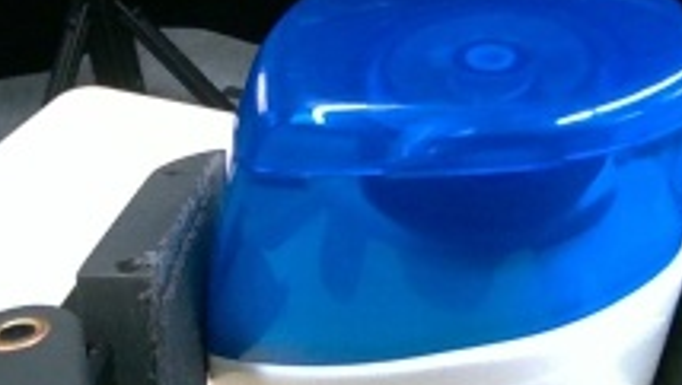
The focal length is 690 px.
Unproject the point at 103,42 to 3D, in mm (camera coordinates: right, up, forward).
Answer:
(-505, 321, 1469)

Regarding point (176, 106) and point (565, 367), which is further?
point (176, 106)

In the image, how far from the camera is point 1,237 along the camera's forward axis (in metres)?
0.425

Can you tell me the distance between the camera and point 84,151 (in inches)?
19.21

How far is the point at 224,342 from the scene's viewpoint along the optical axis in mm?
81

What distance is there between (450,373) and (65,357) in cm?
3.7

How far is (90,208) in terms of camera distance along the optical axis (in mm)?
443

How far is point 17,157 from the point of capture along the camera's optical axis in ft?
1.584

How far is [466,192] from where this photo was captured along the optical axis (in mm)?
63

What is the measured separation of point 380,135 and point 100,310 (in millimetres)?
33

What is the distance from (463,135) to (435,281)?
1.5cm

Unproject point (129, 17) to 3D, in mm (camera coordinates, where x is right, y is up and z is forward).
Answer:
(-439, 365, 1426)

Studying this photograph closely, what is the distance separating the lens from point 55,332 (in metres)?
0.067

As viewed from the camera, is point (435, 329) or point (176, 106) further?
point (176, 106)

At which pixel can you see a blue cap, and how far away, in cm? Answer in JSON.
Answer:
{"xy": [466, 157], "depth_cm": 6.2}

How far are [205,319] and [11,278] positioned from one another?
0.361m

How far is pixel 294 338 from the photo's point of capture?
73mm

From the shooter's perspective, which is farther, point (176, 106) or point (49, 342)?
point (176, 106)
